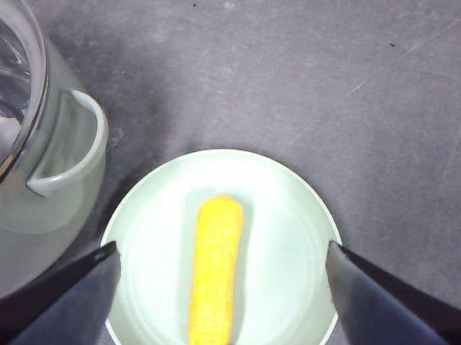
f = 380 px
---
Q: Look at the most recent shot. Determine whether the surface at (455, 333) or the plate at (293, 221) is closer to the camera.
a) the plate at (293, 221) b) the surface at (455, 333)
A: b
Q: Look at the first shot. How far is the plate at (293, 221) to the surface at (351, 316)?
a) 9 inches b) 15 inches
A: a
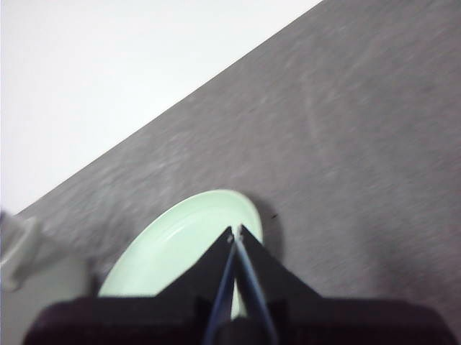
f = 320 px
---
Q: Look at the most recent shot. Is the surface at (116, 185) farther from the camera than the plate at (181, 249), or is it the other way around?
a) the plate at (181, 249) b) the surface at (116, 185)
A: b
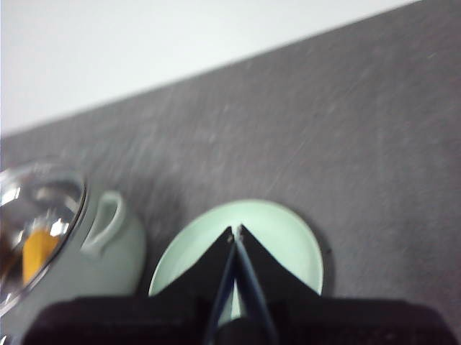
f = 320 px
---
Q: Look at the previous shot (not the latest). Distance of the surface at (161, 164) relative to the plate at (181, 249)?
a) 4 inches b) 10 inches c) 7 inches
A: b
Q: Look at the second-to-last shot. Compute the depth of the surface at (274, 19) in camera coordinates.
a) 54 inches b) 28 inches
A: b
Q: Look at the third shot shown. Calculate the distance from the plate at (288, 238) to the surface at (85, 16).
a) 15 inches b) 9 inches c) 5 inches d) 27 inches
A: d
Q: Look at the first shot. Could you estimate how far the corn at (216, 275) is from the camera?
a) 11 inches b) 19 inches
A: a
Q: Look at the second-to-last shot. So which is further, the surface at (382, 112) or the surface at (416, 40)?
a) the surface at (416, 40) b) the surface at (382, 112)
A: a
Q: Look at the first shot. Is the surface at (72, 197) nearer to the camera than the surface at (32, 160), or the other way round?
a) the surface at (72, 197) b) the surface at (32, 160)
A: b
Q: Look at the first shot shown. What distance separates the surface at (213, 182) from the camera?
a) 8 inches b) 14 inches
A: b
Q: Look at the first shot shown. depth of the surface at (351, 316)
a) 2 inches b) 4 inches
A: b
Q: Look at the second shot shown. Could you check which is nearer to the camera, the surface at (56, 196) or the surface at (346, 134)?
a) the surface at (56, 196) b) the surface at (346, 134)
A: b
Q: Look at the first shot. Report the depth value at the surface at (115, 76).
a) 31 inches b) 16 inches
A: b
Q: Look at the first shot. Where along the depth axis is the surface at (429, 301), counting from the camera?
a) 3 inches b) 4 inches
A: b
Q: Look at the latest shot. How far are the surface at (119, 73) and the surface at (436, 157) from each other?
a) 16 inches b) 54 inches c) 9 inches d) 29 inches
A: d
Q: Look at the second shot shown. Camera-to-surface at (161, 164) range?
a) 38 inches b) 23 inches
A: b
